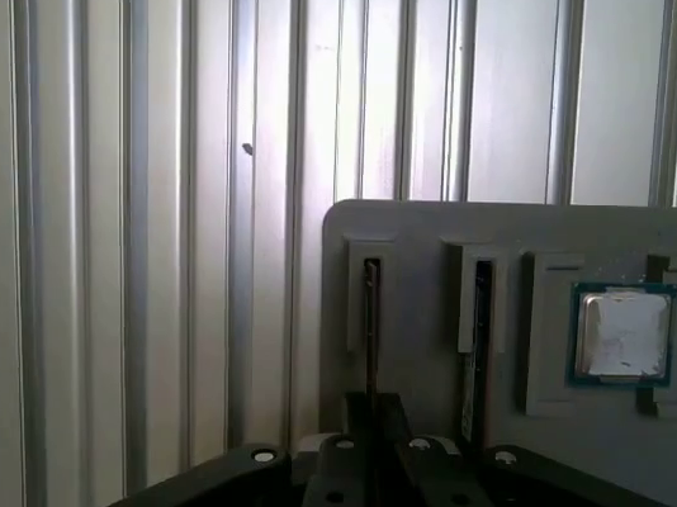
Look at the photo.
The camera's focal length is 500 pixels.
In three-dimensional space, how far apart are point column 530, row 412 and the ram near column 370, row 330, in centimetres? 6.6 centimetres
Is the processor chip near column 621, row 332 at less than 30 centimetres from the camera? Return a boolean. true
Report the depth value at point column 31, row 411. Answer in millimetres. 190 millimetres
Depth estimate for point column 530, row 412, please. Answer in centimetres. 17.5 centimetres
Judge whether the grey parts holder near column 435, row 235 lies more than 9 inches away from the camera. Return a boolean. false
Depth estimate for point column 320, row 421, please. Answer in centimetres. 18.8 centimetres
